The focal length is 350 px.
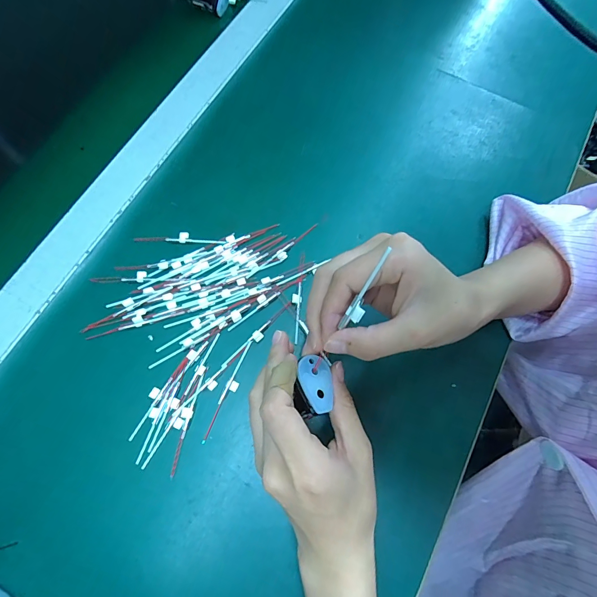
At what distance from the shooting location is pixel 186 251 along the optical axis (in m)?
0.350

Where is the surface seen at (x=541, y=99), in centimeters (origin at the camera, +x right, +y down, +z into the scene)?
(28.8, -23.5, 41.6)

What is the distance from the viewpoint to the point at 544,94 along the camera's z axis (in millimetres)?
417

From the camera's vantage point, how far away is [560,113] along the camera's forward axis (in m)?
0.402

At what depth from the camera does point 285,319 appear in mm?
331

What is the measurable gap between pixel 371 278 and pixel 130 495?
262mm

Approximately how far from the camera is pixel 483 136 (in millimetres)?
399

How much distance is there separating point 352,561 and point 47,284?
0.344 m

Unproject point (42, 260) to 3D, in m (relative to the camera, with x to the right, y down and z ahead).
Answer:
(-0.251, -0.038, 0.346)

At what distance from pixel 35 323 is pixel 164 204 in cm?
16.4

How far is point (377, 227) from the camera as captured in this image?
14.42 inches

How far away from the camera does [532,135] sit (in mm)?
396

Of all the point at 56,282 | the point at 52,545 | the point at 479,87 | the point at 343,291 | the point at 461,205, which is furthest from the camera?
the point at 479,87

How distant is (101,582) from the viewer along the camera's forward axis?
0.898ft

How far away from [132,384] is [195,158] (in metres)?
0.244

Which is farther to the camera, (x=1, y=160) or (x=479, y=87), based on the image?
(x=1, y=160)

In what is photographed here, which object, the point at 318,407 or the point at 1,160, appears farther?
the point at 1,160

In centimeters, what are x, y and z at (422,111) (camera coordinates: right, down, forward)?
(14.3, -21.7, 40.9)

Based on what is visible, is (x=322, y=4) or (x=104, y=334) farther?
(x=322, y=4)

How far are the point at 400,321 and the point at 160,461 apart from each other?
23.0 centimetres

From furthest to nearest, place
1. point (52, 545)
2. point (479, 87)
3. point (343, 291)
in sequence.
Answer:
point (479, 87) → point (52, 545) → point (343, 291)

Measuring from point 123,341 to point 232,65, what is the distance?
1.132 feet

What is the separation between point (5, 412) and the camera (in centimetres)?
30.2
